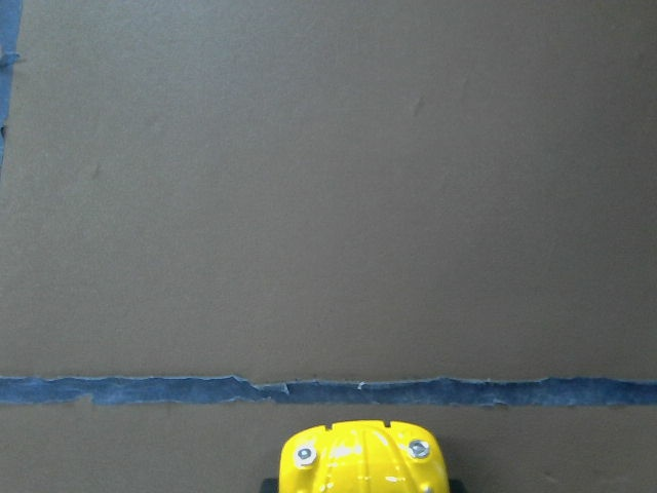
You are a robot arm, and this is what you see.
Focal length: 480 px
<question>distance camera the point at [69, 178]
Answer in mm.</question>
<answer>180</answer>
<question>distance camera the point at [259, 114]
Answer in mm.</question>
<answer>185</answer>
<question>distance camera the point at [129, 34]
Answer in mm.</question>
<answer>191</answer>
